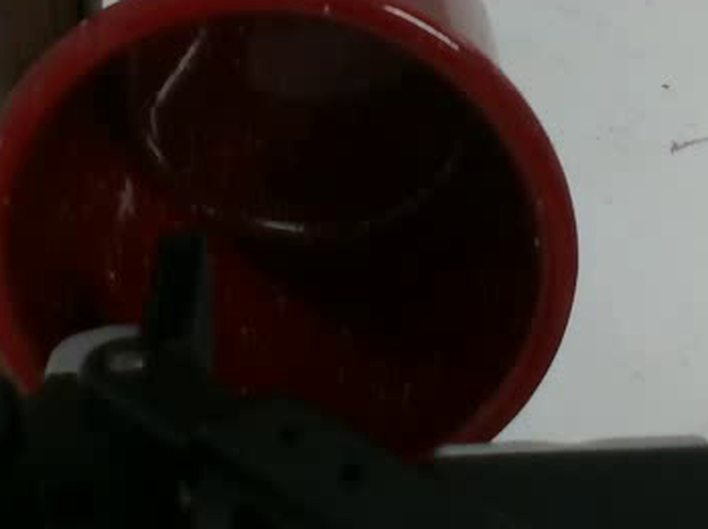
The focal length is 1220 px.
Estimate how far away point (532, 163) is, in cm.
18.9
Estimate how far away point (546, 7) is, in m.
0.541
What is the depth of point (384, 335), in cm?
24.6
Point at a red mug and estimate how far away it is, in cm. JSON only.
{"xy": [301, 102], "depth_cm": 25.7}
